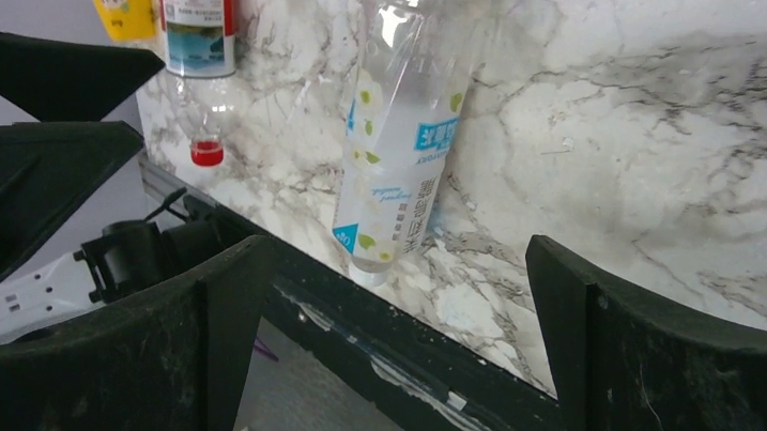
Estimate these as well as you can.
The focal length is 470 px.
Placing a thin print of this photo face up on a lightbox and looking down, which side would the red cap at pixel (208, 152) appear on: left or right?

Left.

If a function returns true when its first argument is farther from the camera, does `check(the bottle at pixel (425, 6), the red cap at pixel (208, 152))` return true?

No.

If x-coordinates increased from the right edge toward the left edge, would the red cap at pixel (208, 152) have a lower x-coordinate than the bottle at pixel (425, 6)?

No.

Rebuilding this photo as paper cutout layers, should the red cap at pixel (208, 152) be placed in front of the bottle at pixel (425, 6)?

No.

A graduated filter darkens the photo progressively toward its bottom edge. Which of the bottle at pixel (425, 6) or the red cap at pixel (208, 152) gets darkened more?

The red cap.

